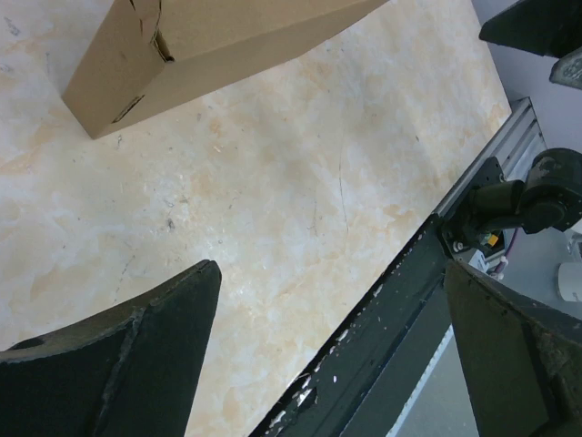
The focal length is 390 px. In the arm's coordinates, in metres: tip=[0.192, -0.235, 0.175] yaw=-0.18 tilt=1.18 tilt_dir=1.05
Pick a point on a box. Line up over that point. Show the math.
Box: pixel (173, 49)
Spot straight below the gripper: (183, 280)
Offset right in the image ~ -0.056 m
Offset up in the image ~ 0.084 m
Image right, in the arm's axes = (cos(yaw), sin(yaw)) = (cos(-0.18), sin(-0.18)) = (0.984, -0.179)
Image up, in the arm's axes = (-sin(yaw), cos(yaw)) = (0.179, 0.984)
Move = offset right * image right + offset up * image up = -0.056 * (0.984, -0.179) + 0.084 * (0.179, 0.984) = (-0.040, 0.093) m
New position = tip + move = (0.192, -0.235) + (-0.040, 0.093) = (0.152, -0.142) m
Distance to move = sqrt((-0.040)**2 + 0.093**2) = 0.101 m
Already lined up (within 0.02 m)? 0.101 >= 0.02, so no
